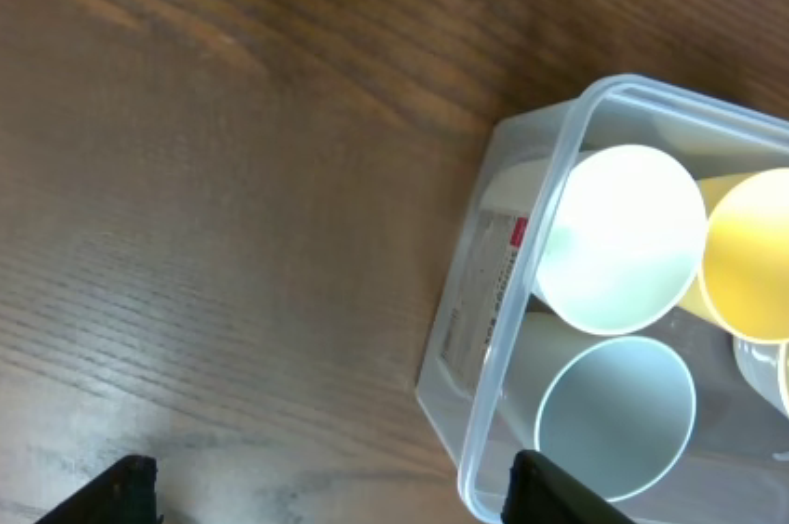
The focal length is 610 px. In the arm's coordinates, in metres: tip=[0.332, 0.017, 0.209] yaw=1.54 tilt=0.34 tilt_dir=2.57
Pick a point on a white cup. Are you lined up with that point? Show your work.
White cup: pixel (598, 396)
Going straight down, the gripper lands at: (239, 264)
Error right in the picture ≈ 0.168 m
Error up in the picture ≈ -0.058 m
Picture right, in the arm's axes = (cos(yaw), sin(yaw)) = (cos(1.54), sin(1.54)) = (0.031, 1.000)
Picture up, in the arm's axes = (-sin(yaw), cos(yaw)) = (-1.000, 0.031)
Move = error right * picture right + error up * picture up = 0.168 * (0.031, 1.000) + (-0.058) * (-1.000, 0.031) = (0.063, 0.166) m
Goal = tip + move = (0.332, 0.017) + (0.063, 0.166) = (0.395, 0.183) m
Length of the move = sqrt(0.063^2 + 0.166^2) = 0.178 m
Lined up (within 0.02 m)? 0.178 >= 0.02, so no
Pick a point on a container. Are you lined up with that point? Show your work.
Container: pixel (763, 508)
Going straight down, the gripper lands at: (239, 264)
Error right in the picture ≈ 0.295 m
Error up in the picture ≈ -0.140 m
Picture right, in the arm's axes = (cos(yaw), sin(yaw)) = (cos(1.54), sin(1.54)) = (0.031, 1.000)
Picture up, in the arm's axes = (-sin(yaw), cos(yaw)) = (-1.000, 0.031)
Move = error right * picture right + error up * picture up = 0.295 * (0.031, 1.000) + (-0.140) * (-1.000, 0.031) = (0.149, 0.291) m
Goal = tip + move = (0.332, 0.017) + (0.149, 0.291) = (0.481, 0.308) m
Length of the move = sqrt(0.149^2 + 0.291^2) = 0.327 m
Lined up (within 0.02 m)? 0.327 >= 0.02, so no
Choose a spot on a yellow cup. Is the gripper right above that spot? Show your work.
Yellow cup: pixel (780, 268)
Going straight down, the gripper lands at: (239, 264)
Error right in the picture ≈ 0.238 m
Error up in the picture ≈ 0.007 m
Picture right, in the arm's axes = (cos(yaw), sin(yaw)) = (cos(1.54), sin(1.54)) = (0.031, 1.000)
Picture up, in the arm's axes = (-sin(yaw), cos(yaw)) = (-1.000, 0.031)
Move = error right * picture right + error up * picture up = 0.238 * (0.031, 1.000) + 0.007 * (-1.000, 0.031) = (0.000, 0.238) m
Goal = tip + move = (0.332, 0.017) + (0.000, 0.238) = (0.332, 0.255) m
Length of the move = sqrt(0.000^2 + 0.238^2) = 0.238 m
Lined up (within 0.02 m)? 0.238 >= 0.02, so no
